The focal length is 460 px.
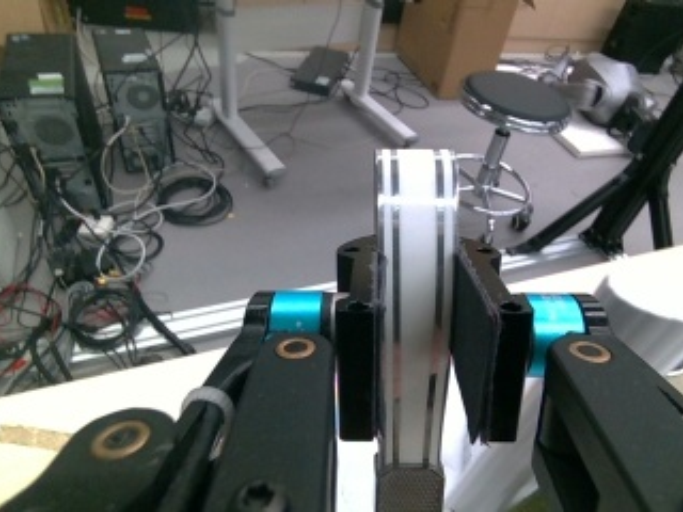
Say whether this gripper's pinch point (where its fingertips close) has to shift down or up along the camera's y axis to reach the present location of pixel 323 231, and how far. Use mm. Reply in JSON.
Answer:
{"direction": "up", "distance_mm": 84}

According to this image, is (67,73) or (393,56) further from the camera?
(393,56)

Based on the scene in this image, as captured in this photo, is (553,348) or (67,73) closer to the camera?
(553,348)

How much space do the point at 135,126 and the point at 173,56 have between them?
0.964 m

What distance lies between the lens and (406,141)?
180.1 cm

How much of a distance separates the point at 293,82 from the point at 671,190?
67.11 inches

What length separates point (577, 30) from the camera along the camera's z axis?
2.742m

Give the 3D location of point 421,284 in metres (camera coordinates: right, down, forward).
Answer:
(0.016, 0.006, 0.092)

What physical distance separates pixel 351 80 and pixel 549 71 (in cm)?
128.8

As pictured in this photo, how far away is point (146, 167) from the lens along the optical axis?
151.3 cm

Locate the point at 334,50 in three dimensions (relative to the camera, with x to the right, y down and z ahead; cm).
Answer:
(-3.4, -104.2, 234.3)

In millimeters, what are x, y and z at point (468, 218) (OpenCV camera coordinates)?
(423, -124, 1516)

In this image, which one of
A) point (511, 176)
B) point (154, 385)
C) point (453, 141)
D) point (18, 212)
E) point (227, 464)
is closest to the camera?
point (227, 464)

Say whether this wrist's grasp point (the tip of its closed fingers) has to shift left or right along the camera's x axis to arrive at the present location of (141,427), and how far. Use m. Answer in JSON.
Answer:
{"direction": "left", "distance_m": 0.042}

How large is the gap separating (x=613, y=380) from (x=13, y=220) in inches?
62.08

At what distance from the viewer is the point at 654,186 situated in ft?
4.355

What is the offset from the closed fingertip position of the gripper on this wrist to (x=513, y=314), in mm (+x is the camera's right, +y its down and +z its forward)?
(11, 2, -40)

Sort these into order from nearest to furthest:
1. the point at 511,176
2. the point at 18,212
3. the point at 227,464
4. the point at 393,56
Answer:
the point at 227,464 < the point at 18,212 < the point at 511,176 < the point at 393,56

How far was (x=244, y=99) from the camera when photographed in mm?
1996

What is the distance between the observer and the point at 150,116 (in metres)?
1.442

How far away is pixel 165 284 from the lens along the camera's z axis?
4.072 feet

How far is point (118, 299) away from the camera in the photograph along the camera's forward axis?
115.1 cm

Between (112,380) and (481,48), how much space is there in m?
2.198

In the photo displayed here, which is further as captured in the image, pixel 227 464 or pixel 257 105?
pixel 257 105

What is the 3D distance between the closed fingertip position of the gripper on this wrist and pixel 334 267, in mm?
1239

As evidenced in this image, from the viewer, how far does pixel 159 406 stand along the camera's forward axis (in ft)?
1.130

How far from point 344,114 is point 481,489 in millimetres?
1991
